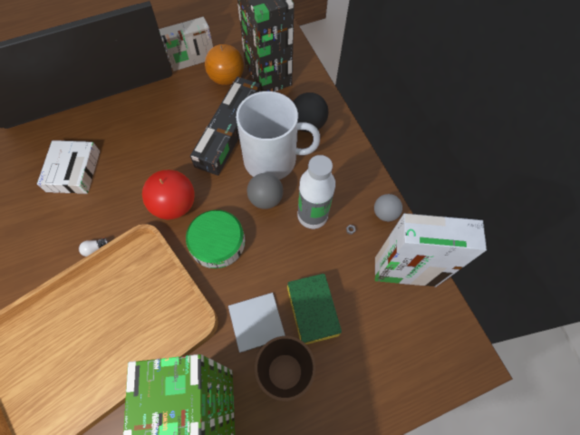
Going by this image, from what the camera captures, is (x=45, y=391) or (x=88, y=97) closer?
(x=45, y=391)

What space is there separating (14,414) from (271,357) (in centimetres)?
33.7

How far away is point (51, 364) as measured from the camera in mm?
531

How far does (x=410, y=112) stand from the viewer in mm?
1167

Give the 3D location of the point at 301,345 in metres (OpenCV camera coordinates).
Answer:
(0.013, 0.152, 0.467)

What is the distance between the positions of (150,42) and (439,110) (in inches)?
29.11

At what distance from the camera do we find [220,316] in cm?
56.3

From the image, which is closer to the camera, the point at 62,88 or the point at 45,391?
the point at 45,391

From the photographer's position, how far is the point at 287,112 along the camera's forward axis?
2.001 feet

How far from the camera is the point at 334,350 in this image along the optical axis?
1.793 ft

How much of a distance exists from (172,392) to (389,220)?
0.406 metres

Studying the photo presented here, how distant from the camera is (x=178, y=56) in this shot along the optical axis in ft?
2.398

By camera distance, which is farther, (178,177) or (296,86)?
(296,86)

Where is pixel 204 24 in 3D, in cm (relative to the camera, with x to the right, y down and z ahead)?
(-15.4, -34.5, 70.5)

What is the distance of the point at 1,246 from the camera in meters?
0.603

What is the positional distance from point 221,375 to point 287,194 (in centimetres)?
31.0

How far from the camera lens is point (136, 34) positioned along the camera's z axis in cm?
60.0
